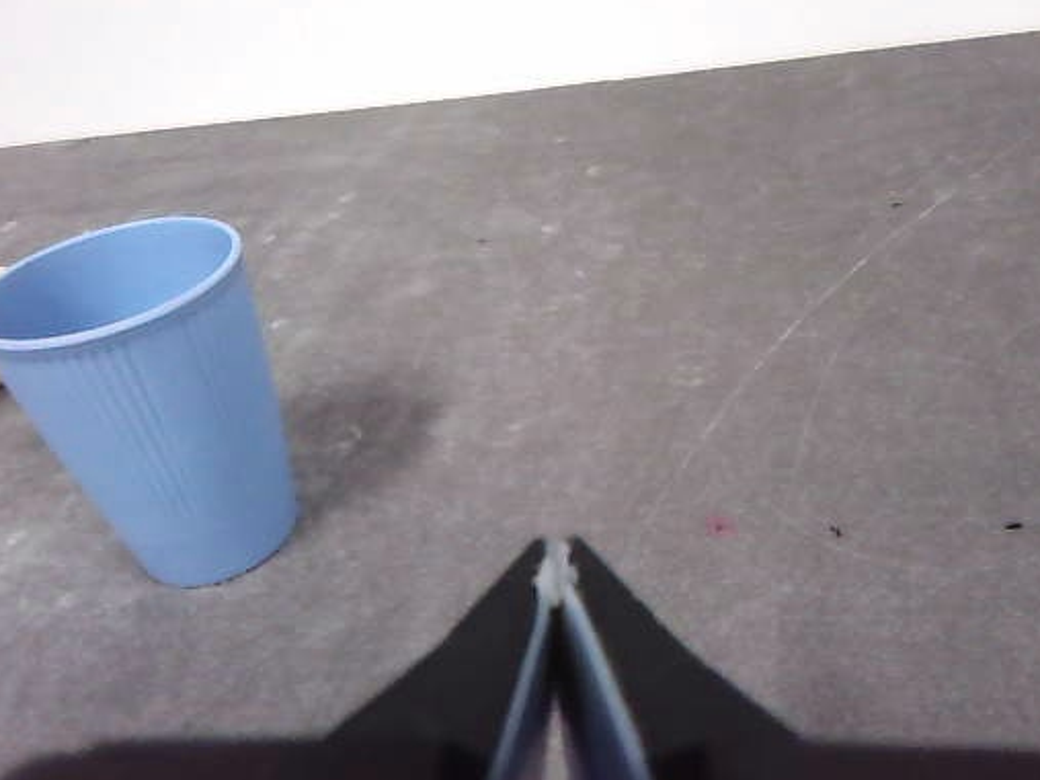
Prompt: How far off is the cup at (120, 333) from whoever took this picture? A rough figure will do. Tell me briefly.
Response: Seen from the camera, the cup at (120, 333) lies at a depth of 25 centimeters.

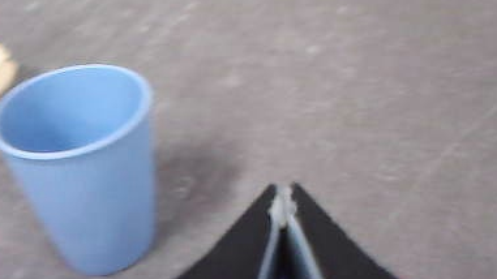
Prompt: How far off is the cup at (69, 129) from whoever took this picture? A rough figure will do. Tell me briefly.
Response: Seen from the camera, the cup at (69, 129) lies at a depth of 34 centimeters.

